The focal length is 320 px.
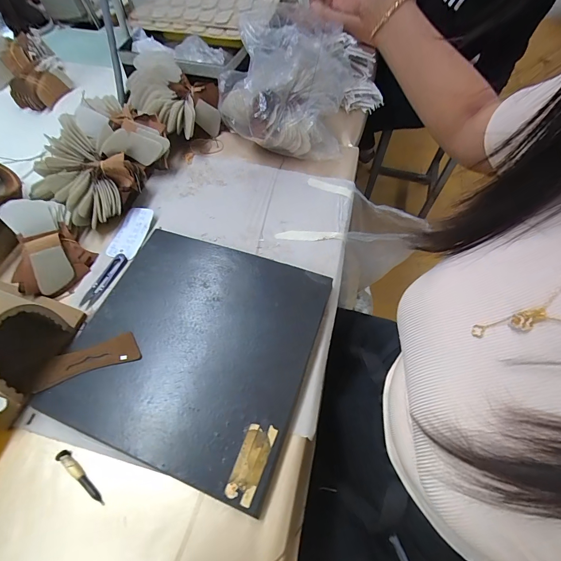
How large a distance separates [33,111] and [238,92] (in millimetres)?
455

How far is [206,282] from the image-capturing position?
0.49 meters

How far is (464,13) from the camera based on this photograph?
2.509 feet

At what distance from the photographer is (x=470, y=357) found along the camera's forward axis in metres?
0.23

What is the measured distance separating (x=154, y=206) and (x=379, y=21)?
0.44 meters

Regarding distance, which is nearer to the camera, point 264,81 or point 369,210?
point 264,81

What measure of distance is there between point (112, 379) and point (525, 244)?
450mm

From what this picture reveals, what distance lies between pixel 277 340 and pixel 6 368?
343 millimetres

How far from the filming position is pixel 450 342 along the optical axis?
25.4 cm

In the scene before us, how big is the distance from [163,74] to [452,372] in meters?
0.70

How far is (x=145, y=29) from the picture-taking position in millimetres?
700

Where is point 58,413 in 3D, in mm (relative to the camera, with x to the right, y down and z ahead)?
(-275, 165, 397)

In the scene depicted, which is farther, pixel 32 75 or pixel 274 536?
pixel 32 75

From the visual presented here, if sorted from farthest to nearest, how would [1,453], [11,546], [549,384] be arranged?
[1,453]
[11,546]
[549,384]

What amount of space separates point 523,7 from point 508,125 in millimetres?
831

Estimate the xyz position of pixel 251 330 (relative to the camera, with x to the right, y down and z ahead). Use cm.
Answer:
(-4.1, 7.0, 45.0)

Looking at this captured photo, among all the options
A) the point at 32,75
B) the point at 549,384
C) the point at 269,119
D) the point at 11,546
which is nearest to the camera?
the point at 549,384

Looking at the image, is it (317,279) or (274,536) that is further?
(317,279)

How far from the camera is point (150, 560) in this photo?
1.123 ft

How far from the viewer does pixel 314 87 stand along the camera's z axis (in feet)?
2.13

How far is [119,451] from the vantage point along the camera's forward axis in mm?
381

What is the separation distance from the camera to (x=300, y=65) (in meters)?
0.64

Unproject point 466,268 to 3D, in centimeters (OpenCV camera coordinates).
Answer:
(14.5, -0.9, 25.8)
